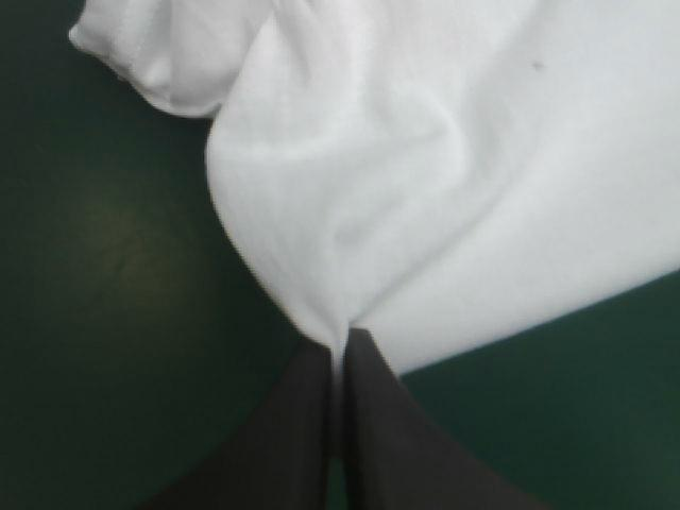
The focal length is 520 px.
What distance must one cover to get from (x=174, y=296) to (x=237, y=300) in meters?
0.02

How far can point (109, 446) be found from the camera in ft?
0.67

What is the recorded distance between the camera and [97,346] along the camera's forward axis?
19.2 centimetres

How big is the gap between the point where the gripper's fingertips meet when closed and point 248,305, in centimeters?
7.7

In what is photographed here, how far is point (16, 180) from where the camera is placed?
0.582 ft

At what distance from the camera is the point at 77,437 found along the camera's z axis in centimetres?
20.2

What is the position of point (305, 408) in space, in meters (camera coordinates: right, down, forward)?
(-0.005, 0.028, 0.083)

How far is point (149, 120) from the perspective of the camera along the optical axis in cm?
17.3

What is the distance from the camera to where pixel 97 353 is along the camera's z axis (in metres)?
0.19

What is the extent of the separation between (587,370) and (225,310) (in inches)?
5.21

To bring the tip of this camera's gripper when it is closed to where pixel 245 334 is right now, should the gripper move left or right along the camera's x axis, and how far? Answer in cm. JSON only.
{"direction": "left", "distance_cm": 3.4}

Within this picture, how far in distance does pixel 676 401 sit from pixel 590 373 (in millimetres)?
35

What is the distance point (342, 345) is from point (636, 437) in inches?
6.06

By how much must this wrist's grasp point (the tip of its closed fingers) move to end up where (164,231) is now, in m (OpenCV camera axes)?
(-0.061, -0.031, 0.062)

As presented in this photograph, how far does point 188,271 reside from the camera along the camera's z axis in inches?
7.31

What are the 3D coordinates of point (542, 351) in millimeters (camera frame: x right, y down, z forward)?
(74, 44, 189)

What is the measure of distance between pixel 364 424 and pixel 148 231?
5.01 inches

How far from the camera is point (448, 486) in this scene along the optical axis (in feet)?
0.20

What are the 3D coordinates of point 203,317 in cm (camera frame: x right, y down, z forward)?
(-4.8, 3.2, 19.0)

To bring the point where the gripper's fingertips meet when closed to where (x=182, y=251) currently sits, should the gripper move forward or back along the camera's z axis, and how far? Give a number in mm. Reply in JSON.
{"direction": "forward", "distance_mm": 64}

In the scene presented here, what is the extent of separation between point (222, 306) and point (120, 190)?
0.05m

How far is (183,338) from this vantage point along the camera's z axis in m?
0.19
